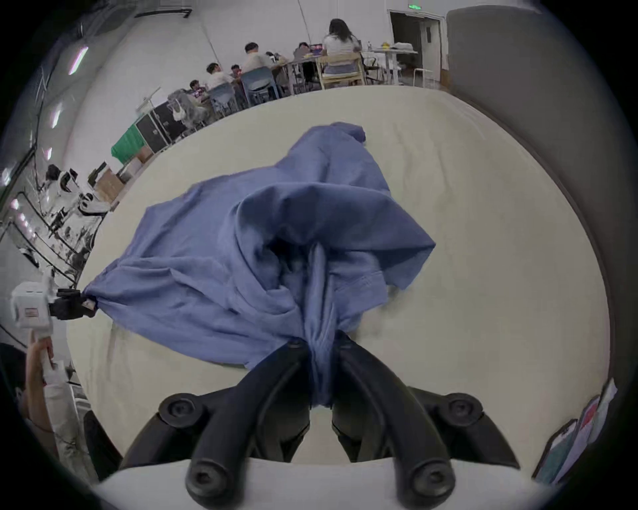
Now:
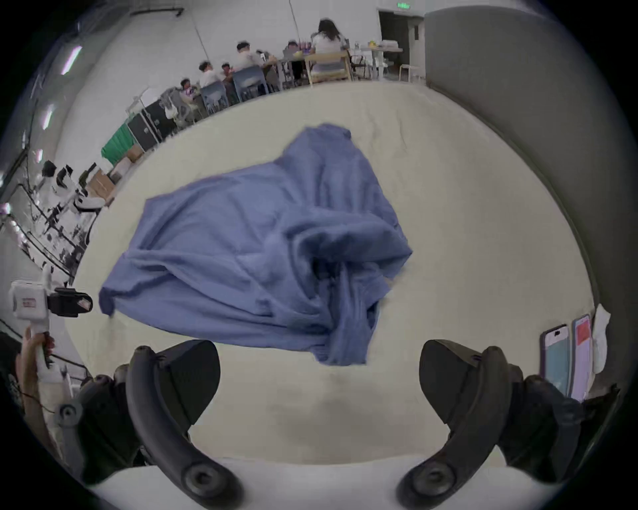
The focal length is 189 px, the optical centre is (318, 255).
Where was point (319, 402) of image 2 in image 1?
out of view
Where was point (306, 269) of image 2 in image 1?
moved
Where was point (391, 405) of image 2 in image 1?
out of view
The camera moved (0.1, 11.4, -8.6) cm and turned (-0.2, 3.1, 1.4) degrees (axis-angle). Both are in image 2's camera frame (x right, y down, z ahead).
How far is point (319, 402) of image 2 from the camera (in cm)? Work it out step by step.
Match in image 1: out of view, so can't triangulate
Depth by eye ≈ 14.4 cm
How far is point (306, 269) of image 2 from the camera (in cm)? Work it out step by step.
Match in image 1: it moved, so can't triangulate
Depth by eye ≈ 17.6 cm
